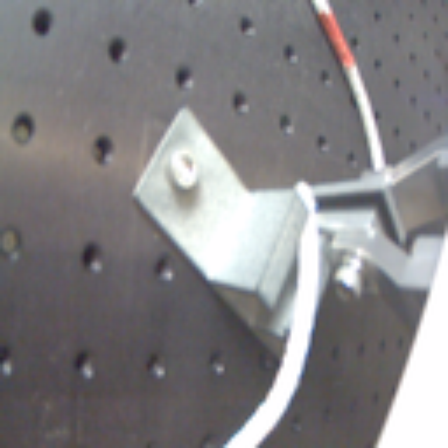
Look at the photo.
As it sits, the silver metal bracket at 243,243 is 0.027 meters tall.
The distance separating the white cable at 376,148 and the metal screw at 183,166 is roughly 0.118 meters.
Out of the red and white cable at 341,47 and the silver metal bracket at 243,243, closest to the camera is the silver metal bracket.
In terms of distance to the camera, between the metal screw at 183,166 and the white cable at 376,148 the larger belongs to the white cable.
